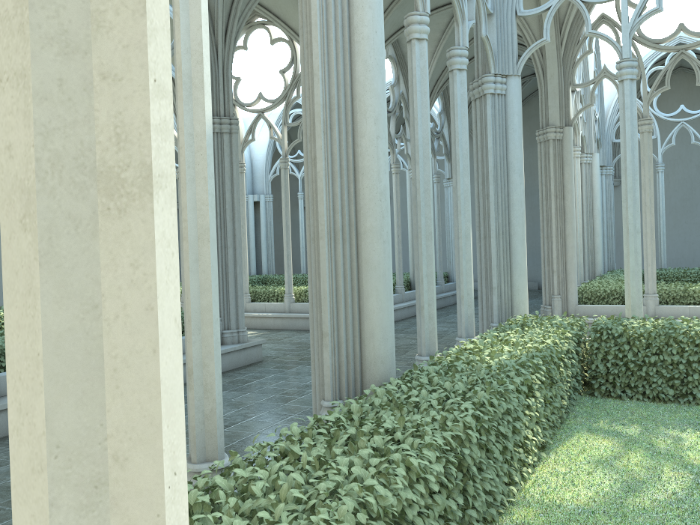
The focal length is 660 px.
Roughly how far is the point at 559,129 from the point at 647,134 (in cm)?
157

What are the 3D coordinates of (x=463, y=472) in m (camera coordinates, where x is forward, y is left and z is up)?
(3.89, -0.66, -1.22)

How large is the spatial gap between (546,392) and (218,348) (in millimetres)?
3390

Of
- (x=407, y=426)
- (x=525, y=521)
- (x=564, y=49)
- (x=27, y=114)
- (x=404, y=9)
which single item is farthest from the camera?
(x=404, y=9)

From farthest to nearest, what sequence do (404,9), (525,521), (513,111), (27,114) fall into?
(404,9) > (513,111) > (525,521) > (27,114)

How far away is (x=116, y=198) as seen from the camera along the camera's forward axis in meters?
0.66

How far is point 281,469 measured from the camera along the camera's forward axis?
10.3 feet

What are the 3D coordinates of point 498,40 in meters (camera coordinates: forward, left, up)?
(8.65, -1.95, 2.91)

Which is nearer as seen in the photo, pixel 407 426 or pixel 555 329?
pixel 407 426

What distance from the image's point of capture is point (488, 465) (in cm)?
410

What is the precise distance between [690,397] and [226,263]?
6.96 metres

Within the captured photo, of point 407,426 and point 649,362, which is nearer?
point 407,426

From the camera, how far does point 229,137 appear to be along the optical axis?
10882 mm

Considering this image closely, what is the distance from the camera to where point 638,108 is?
12403mm

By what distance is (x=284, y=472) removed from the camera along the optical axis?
321 centimetres

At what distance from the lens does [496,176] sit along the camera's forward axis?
28.7 ft

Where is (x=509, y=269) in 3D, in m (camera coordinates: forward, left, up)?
(8.81, -2.12, -0.09)

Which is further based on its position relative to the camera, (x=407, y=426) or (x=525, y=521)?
(x=525, y=521)

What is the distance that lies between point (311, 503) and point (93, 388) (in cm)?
201

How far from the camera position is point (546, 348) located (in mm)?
5882

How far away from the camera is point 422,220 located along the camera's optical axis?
6.31 meters

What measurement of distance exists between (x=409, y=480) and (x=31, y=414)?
263 cm

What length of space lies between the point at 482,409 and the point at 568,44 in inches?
422
